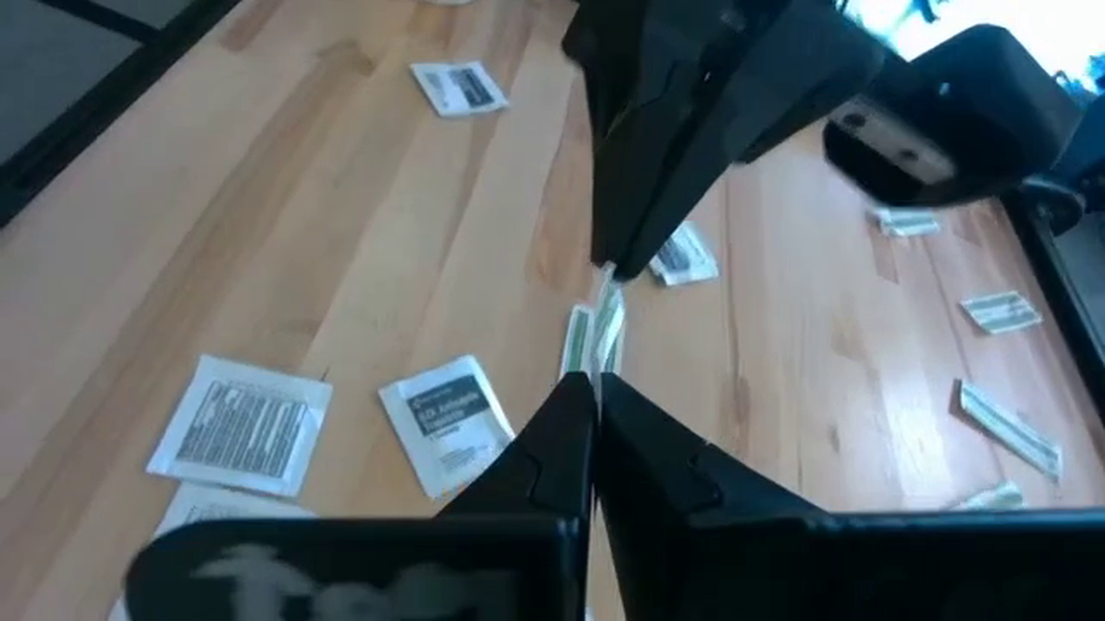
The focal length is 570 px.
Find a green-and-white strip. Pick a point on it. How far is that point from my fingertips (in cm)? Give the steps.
Where the fingertips would meet: at (604, 402), depth ≈ 10.9 cm
Green-and-white strip: at (1003, 423), depth ≈ 41.0 cm
Ahead = object depth - fingertip depth = 41.0 - 10.9 = 30.1 cm
Right of the fingertips ≈ 32.4 cm
Down from the fingertips ≈ 6.8 cm
Straight-line distance = √(ahead² + right² + down²) = √(30.1² + 32.4² + 6.8²) = 44.7 cm
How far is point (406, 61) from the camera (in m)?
0.40
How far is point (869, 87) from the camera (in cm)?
15.5
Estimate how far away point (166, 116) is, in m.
0.30
